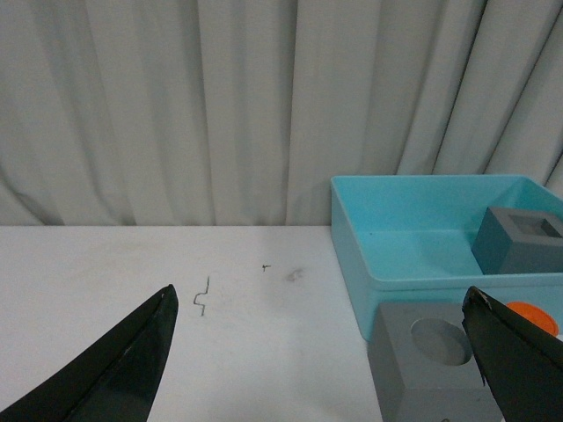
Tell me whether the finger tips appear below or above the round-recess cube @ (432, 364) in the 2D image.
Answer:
In the 2D image, the finger tips are above the round-recess cube @ (432, 364).
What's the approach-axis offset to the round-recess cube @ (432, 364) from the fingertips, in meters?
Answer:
I'd say 0.108 m.
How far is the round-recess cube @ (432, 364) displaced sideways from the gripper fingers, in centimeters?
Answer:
Maybe 11.4 cm right.
